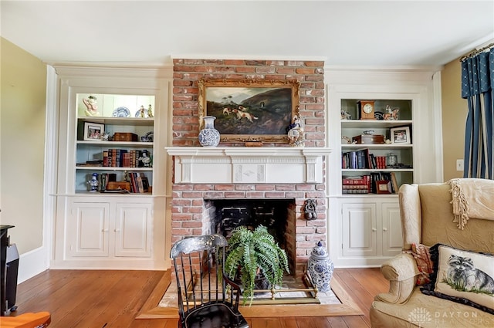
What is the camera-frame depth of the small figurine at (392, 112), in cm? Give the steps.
Edge pixels: (388, 105), (388, 120)
Physical size across the line of sight: about 19.2 cm
Apparent size = 120 - 105 = 15 px
Focal length: about 240 px
Distance from the camera = focal length * physical size / apparent size = 240 * 19.2 / 15 = 307.2 cm
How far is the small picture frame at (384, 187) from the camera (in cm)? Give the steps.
Edge pixels: (376, 186), (390, 186)
Physical size across the line of sight: about 18.7 cm
Apparent size = 390 - 376 = 14 px
Distance from the camera = focal length * physical size / apparent size = 240 * 18.7 / 14 = 320.6 cm
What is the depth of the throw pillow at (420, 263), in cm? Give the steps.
Edge pixels: (413, 243), (428, 282)
Physical size across the line of sight: about 28.7 cm
Apparent size = sqrt((428 - 413)^2 + (282 - 243)^2) = 42 px
Distance from the camera = focal length * physical size / apparent size = 240 * 28.7 / 42 = 164.0 cm
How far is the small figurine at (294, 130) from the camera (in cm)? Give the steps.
Edge pixels: (296, 114), (296, 146)
Physical size across the line of sight: about 33.3 cm
Apparent size = 146 - 114 = 32 px
Distance from the camera = focal length * physical size / apparent size = 240 * 33.3 / 32 = 249.7 cm
